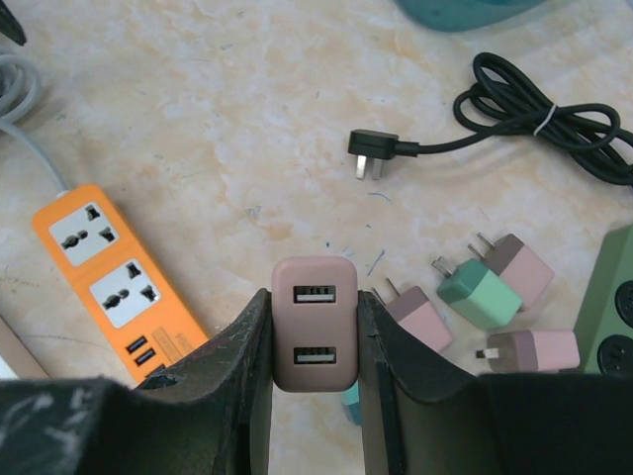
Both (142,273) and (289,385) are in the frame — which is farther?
(142,273)

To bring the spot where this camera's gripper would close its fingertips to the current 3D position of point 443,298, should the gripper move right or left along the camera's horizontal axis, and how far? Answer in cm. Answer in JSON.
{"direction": "right", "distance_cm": 9.2}

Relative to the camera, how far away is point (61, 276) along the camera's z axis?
1.010 ft

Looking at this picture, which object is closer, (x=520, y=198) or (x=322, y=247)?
(x=322, y=247)

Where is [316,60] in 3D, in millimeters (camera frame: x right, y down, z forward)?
(1, -154, 374)

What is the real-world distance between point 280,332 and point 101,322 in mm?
192

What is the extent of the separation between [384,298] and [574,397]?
11.33 inches

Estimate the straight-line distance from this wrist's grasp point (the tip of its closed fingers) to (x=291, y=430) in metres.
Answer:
0.18

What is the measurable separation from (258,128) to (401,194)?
128 millimetres

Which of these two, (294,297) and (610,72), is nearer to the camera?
(294,297)

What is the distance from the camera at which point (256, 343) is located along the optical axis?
95 millimetres

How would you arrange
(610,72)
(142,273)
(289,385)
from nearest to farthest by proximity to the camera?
1. (289,385)
2. (142,273)
3. (610,72)

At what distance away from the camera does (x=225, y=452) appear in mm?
55

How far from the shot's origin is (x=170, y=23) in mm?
377

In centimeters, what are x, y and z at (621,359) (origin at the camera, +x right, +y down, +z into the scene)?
(21.1, 8.4, 28.3)

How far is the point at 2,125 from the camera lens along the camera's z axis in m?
0.32

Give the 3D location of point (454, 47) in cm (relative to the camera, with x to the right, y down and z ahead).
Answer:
(12.8, -17.6, 38.9)

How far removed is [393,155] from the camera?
0.32 meters

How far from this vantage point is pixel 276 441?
28.4 centimetres

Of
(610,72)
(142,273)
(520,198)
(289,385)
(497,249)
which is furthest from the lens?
(610,72)

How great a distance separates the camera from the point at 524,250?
30.5cm

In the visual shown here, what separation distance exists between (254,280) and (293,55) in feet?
0.66

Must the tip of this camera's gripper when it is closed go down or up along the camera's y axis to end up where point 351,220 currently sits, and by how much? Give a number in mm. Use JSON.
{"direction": "up", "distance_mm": 35}

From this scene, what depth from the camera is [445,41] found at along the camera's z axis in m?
0.39

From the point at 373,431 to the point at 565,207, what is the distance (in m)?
0.33

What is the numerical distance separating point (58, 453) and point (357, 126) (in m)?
0.35

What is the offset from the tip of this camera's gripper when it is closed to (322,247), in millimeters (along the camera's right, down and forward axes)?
(3, -14, 177)
